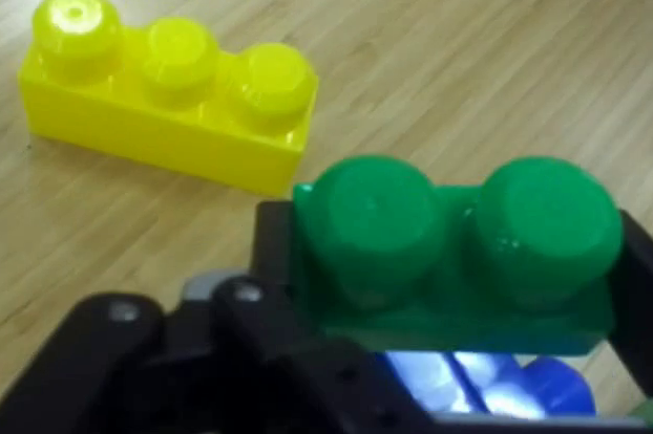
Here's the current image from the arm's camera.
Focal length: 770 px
### Would the green block at (x=442, y=267) go between two walls 6 centimetres apart?
Yep

### Farther one, the green block at (x=442, y=267) or the yellow block at (x=134, y=91)?
The yellow block is the more distant one.

### size check: the green block at (x=442, y=267) or the yellow block at (x=134, y=91), which wins?
The yellow block.

### I'd like to know the distance between the yellow block at (x=134, y=91) and the green block at (x=442, y=267). Report lengths in cm.
They're about 13.6 centimetres apart.

